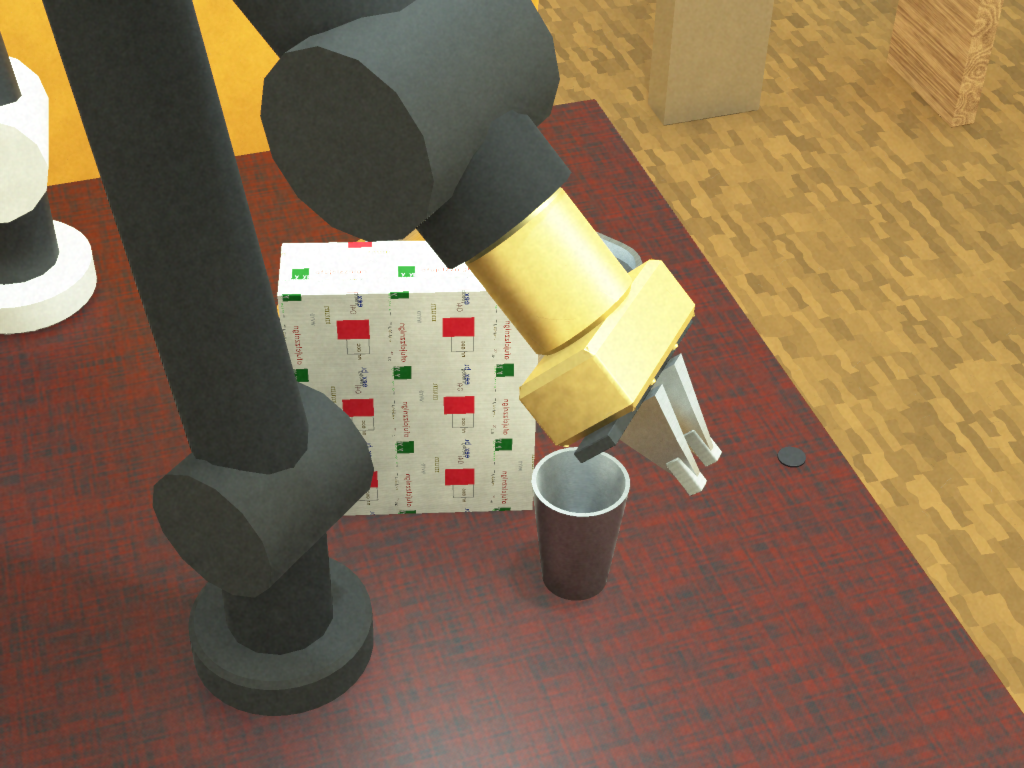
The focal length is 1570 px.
(1) depth from camera for the cup seen at x=578, y=536
[a] 157.3 cm [b] 70.2 cm [c] 105.1 cm
Solution: c
(2) depth from camera for the box seen at x=413, y=373
[a] 107.5 cm [b] 275.6 cm [c] 172.1 cm
Solution: a
(3) depth from camera for the coin seen at x=791, y=457
[a] 121.5 cm [b] 68.1 cm
Solution: a
(4) depth from camera for point x=114, y=588
[a] 110.6 cm [b] 34.0 cm [c] 61.3 cm
Solution: a
(5) depth from camera for point x=542, y=423
[a] 70.4 cm [b] 99.3 cm
Solution: a
(6) depth from camera for point x=289, y=421
[a] 45.1 cm [b] 91.9 cm
Solution: b
